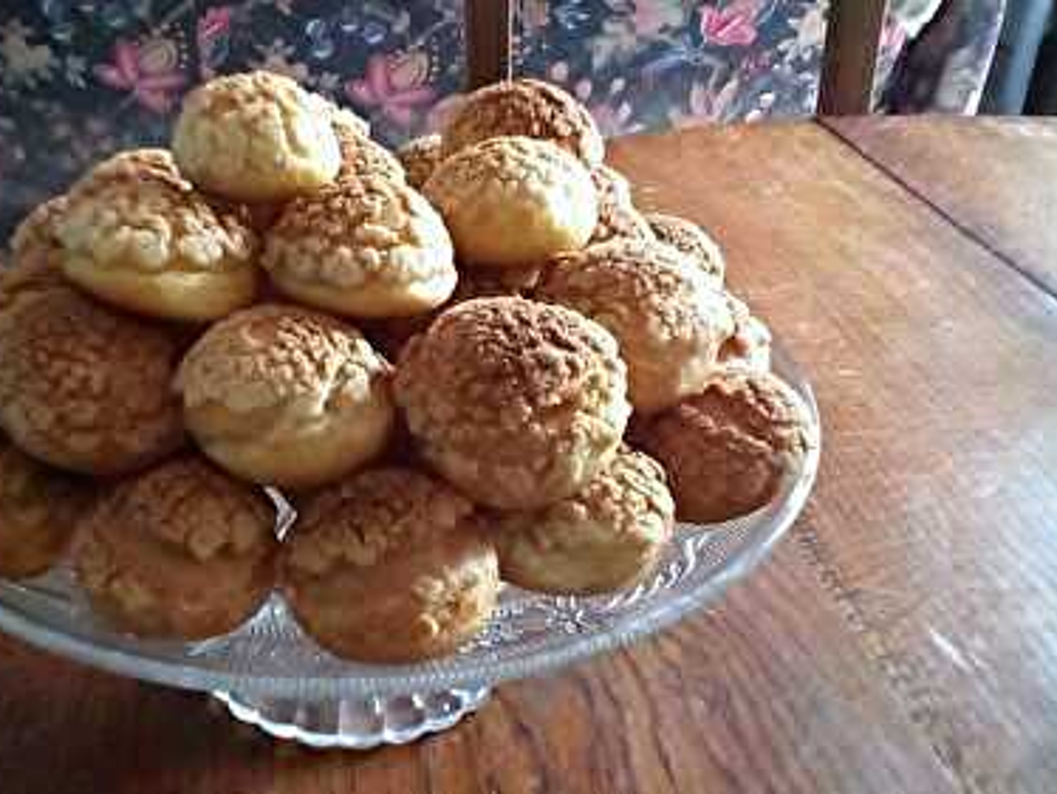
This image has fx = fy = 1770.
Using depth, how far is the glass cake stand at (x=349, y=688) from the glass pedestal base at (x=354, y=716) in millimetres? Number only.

87

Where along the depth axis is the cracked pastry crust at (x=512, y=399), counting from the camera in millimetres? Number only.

499

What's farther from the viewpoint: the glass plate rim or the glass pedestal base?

glass pedestal base

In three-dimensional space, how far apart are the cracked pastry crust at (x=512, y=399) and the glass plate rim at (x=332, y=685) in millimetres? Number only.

94

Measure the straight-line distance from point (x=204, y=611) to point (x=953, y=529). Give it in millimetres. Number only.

303

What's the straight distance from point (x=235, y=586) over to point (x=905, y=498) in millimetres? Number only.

295

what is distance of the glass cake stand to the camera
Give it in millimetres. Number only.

494

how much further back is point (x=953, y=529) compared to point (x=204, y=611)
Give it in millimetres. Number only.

154

